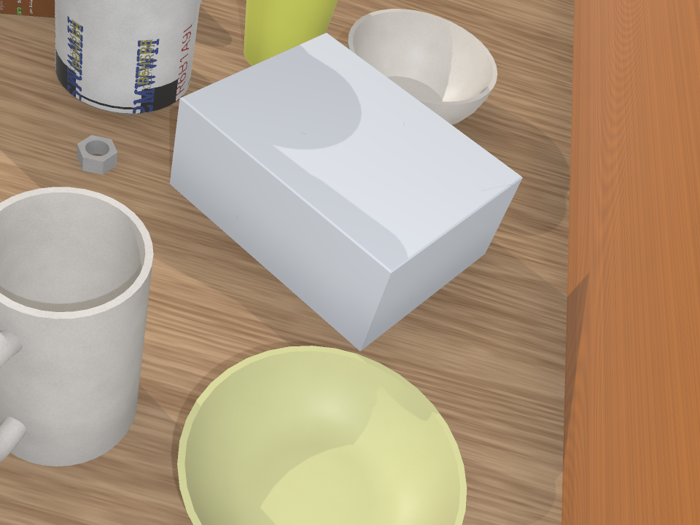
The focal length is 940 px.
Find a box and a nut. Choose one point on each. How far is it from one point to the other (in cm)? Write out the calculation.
Box: at (339, 184), depth ≈ 46.5 cm
Nut: at (97, 148), depth ≈ 52.7 cm
Difference in the image plane ≈ 13.9 cm
Depth difference = 52.7 - 46.5 = 6.2 cm
Total distance = √(difference in the image plane² + depth difference²) = √(13.9² + 6.2²) = 15.2 cm
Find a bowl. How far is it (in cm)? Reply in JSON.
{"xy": [427, 59], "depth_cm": 63.9}
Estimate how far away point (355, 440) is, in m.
0.44
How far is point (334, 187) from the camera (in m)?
0.46
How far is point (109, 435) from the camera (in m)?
0.40
